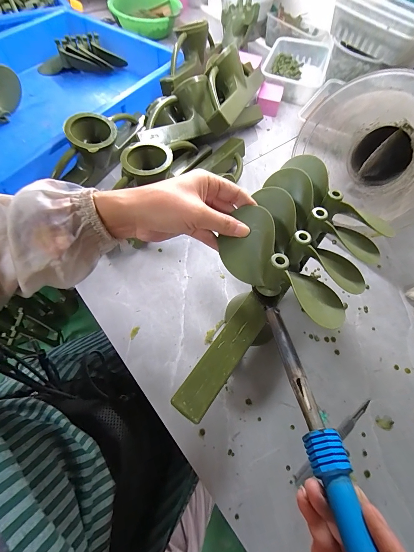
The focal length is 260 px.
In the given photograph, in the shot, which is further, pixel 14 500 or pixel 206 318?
pixel 206 318

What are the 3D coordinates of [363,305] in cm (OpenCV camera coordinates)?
(24.4, 4.7, 41.0)

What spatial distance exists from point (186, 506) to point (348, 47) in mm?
991

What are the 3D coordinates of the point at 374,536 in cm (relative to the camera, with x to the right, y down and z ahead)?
(9.3, 14.4, 14.6)

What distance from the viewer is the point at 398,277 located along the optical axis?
0.44 m

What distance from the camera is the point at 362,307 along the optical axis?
1.342 feet

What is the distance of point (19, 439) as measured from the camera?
274mm

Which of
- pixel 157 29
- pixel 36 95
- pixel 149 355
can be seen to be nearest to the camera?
pixel 149 355

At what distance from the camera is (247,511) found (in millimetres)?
284

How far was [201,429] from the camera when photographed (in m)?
0.32

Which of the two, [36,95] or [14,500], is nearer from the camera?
[14,500]

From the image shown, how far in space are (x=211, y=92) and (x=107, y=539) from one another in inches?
26.30

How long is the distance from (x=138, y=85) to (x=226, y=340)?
0.53 meters

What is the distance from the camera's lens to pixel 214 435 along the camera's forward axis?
316 millimetres

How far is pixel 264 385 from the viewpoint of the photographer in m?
0.35

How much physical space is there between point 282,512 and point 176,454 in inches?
6.89

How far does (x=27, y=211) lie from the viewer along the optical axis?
23.3 cm

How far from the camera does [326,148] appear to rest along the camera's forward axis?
0.58m

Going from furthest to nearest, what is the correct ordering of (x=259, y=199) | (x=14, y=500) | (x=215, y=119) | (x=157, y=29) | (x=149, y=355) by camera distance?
(x=157, y=29) → (x=215, y=119) → (x=149, y=355) → (x=259, y=199) → (x=14, y=500)

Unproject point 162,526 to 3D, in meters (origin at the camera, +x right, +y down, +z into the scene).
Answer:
(-0.060, 0.334, 0.351)

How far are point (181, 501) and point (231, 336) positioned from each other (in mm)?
286

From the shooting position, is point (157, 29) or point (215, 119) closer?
point (215, 119)

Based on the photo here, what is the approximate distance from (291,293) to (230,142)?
1.057 ft
